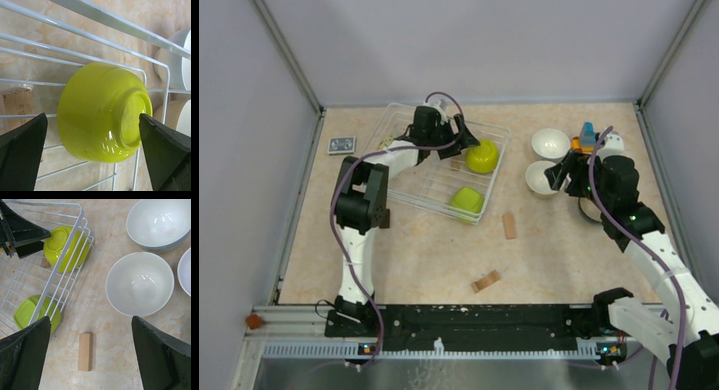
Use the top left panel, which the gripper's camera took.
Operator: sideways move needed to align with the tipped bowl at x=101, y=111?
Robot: Right by 6mm
